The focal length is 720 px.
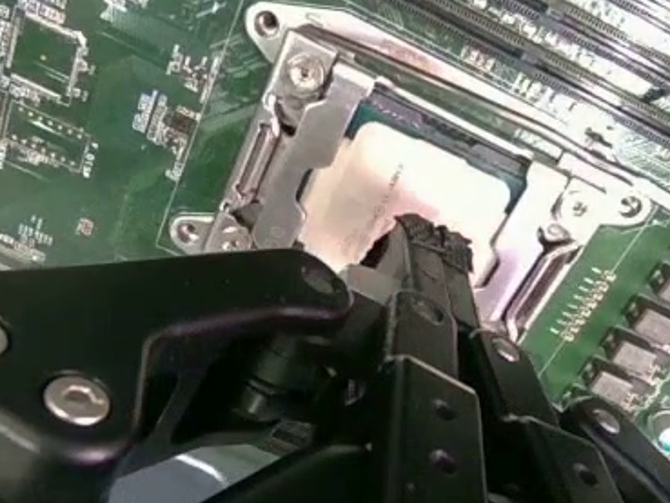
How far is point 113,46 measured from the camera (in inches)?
6.75

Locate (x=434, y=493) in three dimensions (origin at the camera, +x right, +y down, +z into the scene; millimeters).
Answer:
(11, 26, 74)

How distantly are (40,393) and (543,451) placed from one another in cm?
6.2

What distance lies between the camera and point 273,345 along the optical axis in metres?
0.105

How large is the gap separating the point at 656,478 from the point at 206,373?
68 millimetres

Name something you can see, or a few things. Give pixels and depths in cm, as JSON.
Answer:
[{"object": "socket", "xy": [411, 180], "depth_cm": 16.6}, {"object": "board", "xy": [68, 73], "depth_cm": 17.5}]

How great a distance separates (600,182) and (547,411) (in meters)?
0.077

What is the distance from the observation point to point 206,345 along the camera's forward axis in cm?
9.2

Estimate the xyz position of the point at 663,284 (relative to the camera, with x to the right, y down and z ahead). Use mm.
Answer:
(80, 8, 171)

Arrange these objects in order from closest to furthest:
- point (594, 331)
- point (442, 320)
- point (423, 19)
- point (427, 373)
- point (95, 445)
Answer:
point (95, 445) → point (427, 373) → point (442, 320) → point (423, 19) → point (594, 331)

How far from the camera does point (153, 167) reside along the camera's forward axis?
0.182 m

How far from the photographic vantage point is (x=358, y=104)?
0.534 ft

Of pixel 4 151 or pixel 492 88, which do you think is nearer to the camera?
pixel 492 88

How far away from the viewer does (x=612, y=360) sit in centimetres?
18.1

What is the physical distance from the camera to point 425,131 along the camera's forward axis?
0.164m

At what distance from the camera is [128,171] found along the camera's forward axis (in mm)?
183

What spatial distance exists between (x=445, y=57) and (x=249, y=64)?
0.044 meters

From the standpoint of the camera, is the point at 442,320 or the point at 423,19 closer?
the point at 442,320
